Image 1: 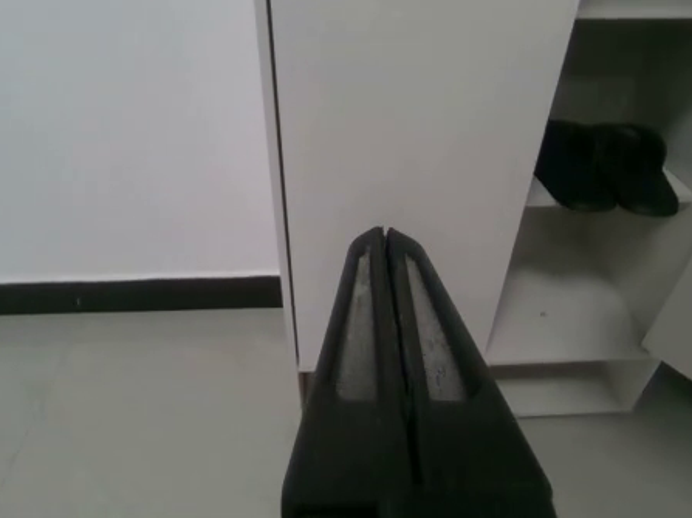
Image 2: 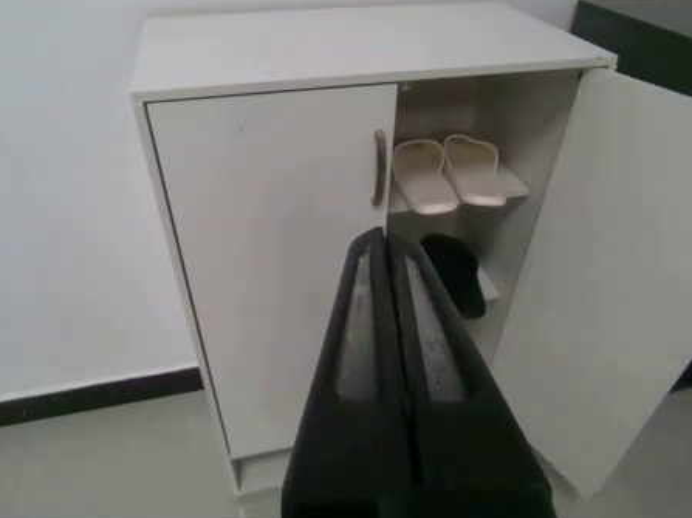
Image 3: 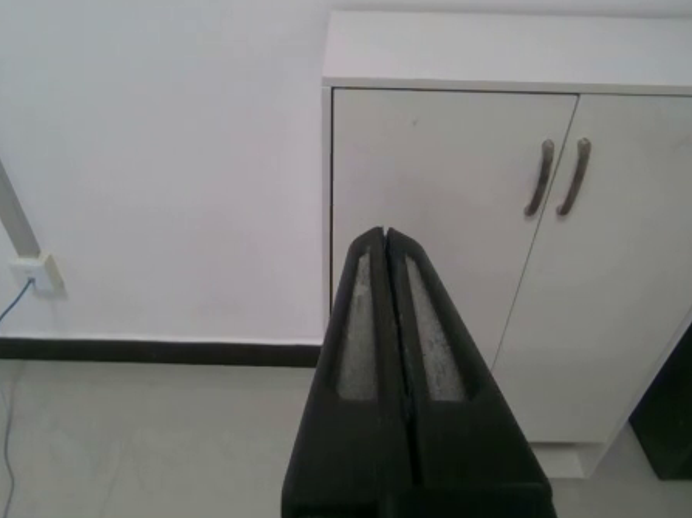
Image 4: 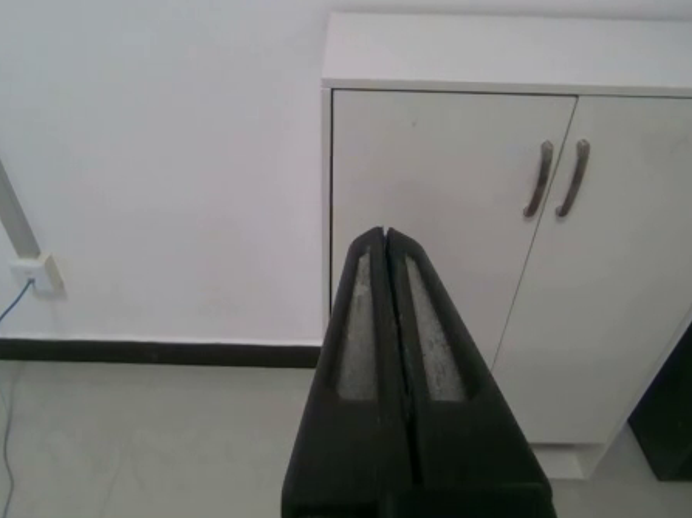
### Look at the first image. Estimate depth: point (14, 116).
It's about 0.694 metres away.

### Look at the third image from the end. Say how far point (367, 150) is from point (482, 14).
They're about 0.294 metres apart.

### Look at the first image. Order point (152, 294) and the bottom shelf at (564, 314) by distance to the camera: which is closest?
Going with the bottom shelf at (564, 314).

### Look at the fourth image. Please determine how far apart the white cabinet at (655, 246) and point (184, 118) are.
It comes to 0.680 metres.

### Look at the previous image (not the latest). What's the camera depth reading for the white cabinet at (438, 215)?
I'd say 0.575 metres.

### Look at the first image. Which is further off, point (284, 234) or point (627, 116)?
Point (627, 116).

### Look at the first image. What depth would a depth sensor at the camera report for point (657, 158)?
Close to 0.621 metres.

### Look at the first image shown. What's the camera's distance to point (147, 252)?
Roughly 0.846 metres from the viewpoint.

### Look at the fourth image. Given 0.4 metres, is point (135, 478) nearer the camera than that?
nope

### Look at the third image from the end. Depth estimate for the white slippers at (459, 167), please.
It's 0.724 metres away.

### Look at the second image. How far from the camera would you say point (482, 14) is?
It's about 0.666 metres away.

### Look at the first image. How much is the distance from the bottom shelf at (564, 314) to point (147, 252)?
Estimated: 0.662 metres.

